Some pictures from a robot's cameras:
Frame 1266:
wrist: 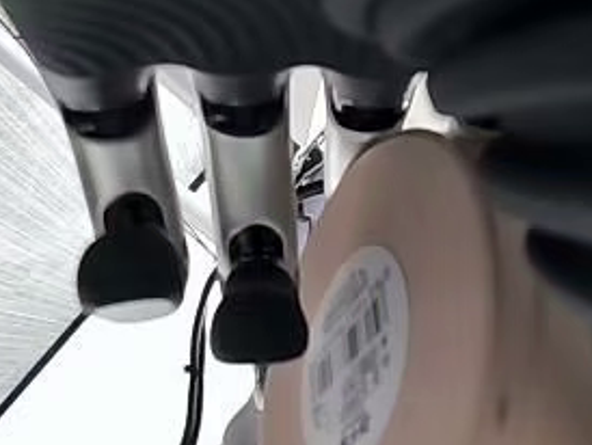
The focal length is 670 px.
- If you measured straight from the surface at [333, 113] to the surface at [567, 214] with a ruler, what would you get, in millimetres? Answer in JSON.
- {"estimate_mm": 87}
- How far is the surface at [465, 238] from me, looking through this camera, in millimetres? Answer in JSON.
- {"estimate_mm": 90}
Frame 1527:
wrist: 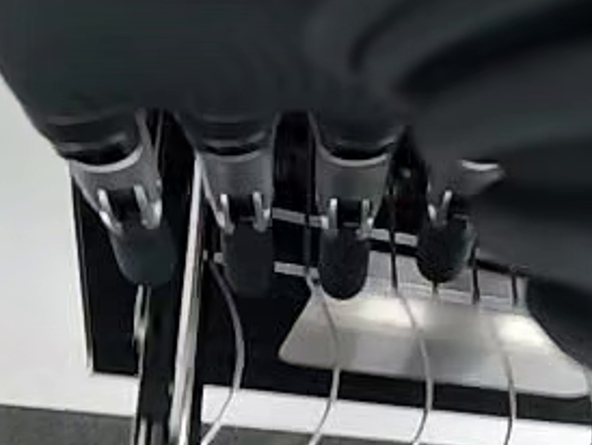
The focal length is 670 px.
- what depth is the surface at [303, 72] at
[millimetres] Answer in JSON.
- {"estimate_mm": 85}
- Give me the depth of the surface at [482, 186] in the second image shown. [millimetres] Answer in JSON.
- {"estimate_mm": 72}
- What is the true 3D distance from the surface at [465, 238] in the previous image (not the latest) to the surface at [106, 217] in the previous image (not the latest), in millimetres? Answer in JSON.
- {"estimate_mm": 66}
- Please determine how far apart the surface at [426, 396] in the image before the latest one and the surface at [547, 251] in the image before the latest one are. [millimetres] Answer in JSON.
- {"estimate_mm": 31}
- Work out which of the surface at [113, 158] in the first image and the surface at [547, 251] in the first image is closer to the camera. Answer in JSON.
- {"estimate": "surface at [547, 251] in the first image"}
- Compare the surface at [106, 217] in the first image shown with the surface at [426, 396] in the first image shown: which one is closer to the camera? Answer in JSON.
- {"estimate": "surface at [426, 396] in the first image shown"}
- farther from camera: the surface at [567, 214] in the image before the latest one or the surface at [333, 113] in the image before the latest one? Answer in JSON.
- {"estimate": "surface at [333, 113] in the image before the latest one"}
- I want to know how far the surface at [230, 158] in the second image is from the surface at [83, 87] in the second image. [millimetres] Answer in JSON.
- {"estimate_mm": 48}
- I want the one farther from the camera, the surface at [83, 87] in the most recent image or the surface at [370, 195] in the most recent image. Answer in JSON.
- {"estimate": "surface at [370, 195] in the most recent image"}
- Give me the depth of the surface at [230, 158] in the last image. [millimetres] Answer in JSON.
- {"estimate_mm": 145}
